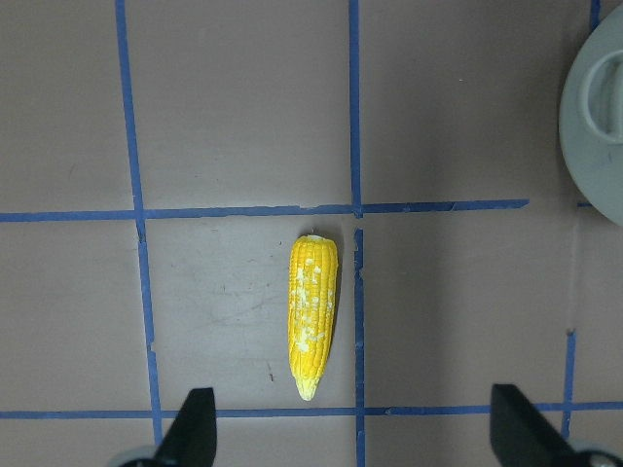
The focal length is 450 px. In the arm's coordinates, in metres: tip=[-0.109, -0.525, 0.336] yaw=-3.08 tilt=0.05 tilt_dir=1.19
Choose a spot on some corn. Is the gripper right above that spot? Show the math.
Corn: at (314, 253)
Going straight down, the gripper lands at: (332, 246)
Offset right in the image ~ -0.018 m
Offset up in the image ~ -0.005 m
Image right, in the arm's axes = (cos(yaw), sin(yaw)) = (cos(-3.08), sin(-3.08)) = (-0.998, -0.062)
Image up, in the arm's axes = (-sin(yaw), cos(yaw)) = (0.062, -0.998)
Move = offset right * image right + offset up * image up = -0.018 * (-0.998, -0.062) + (-0.005) * (0.062, -0.998) = (0.018, 0.006) m
Target = tip + move = (-0.109, -0.525) + (0.018, 0.006) = (-0.091, -0.519) m
Length of the move = sqrt(0.018**2 + 0.006**2) = 0.019 m
Lined up (within 0.02 m)? 0.019 < 0.02, so yes
